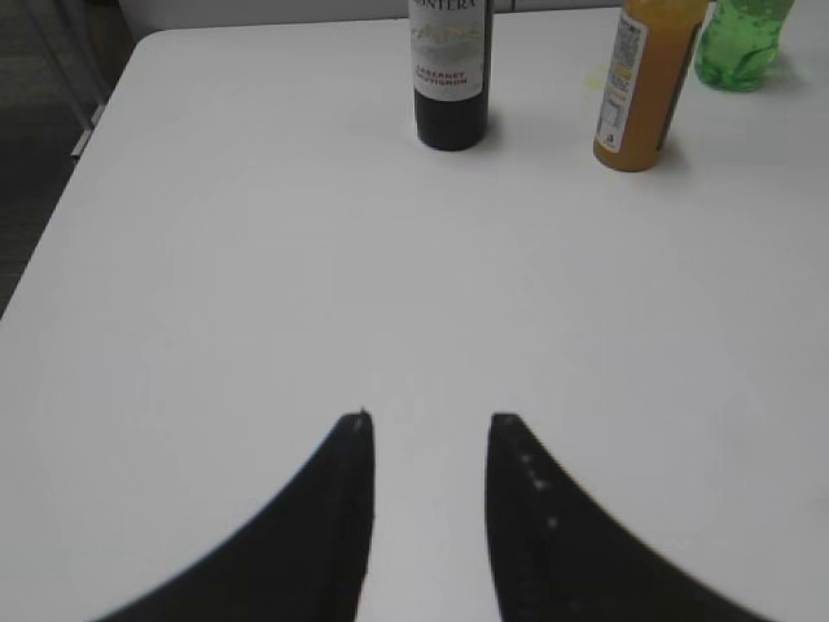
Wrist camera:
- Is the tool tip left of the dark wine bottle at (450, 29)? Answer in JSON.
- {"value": true}
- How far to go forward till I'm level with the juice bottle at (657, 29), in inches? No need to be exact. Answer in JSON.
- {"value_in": 13}
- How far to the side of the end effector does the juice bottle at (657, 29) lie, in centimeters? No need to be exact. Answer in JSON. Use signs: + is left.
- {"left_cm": -15}
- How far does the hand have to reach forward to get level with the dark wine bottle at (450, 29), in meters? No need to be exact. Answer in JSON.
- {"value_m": 0.37}
